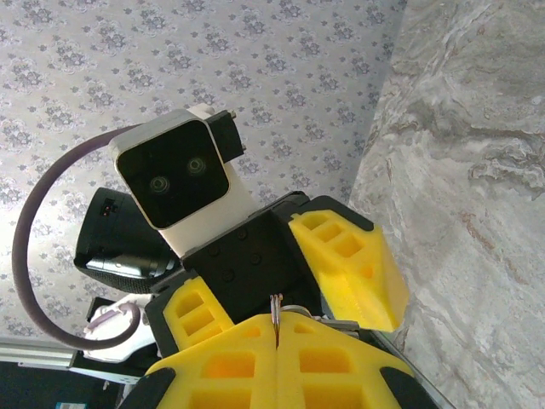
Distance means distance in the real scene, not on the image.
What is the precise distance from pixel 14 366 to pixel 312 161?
0.888 meters

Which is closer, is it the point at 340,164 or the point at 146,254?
the point at 146,254

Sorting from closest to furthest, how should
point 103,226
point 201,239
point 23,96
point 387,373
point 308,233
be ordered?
point 387,373, point 308,233, point 201,239, point 103,226, point 23,96

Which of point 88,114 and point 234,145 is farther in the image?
point 88,114

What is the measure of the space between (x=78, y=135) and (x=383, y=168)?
0.607m

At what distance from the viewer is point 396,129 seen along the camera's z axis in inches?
24.62

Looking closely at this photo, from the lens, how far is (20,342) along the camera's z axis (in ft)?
2.471

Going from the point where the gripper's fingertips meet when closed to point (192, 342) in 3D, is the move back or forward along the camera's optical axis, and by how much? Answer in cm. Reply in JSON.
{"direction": "forward", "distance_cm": 2.3}

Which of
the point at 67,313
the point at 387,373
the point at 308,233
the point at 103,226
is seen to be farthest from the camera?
the point at 67,313

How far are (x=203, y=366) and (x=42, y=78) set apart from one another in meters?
0.759

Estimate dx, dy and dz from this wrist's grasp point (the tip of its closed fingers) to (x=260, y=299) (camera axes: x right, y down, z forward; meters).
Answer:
(-0.008, 0.014, 0.081)

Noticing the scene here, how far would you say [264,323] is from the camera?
0.084 m

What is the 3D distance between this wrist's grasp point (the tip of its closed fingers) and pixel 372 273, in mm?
44

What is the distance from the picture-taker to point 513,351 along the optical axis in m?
0.337

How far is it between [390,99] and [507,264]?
0.415 metres

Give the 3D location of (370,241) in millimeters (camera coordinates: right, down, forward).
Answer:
(38, 14, 129)

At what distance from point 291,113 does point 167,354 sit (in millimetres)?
694

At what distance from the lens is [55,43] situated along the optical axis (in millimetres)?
626

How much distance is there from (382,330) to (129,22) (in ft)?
2.426

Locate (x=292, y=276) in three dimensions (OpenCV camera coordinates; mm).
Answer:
(10, 39, 179)

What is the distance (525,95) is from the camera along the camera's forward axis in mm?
386

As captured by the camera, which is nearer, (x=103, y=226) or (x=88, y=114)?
(x=103, y=226)

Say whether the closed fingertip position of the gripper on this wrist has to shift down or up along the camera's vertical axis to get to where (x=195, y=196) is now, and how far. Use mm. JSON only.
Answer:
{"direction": "up", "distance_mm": 39}

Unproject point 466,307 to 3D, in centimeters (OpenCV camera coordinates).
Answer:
(23.3, 12.4, 39.9)

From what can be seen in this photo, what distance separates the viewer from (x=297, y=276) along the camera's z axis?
180 millimetres

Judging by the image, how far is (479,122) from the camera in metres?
0.440

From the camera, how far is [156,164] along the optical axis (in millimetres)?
145
